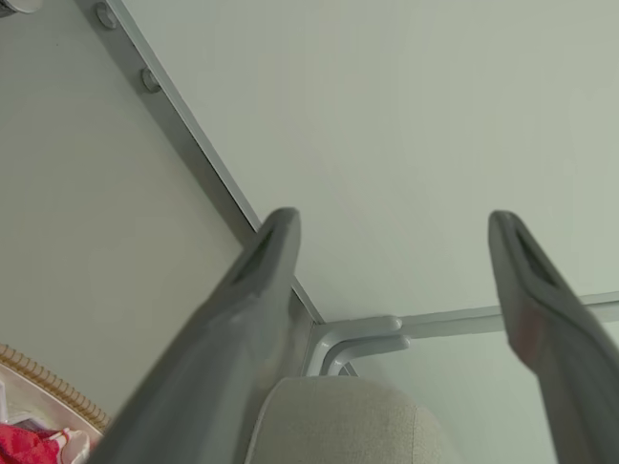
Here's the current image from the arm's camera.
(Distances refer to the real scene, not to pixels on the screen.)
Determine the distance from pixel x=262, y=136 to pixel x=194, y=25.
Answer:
About 17.3 cm
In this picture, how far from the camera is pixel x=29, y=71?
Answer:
About 56.9 cm
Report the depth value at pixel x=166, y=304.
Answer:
About 71.3 cm
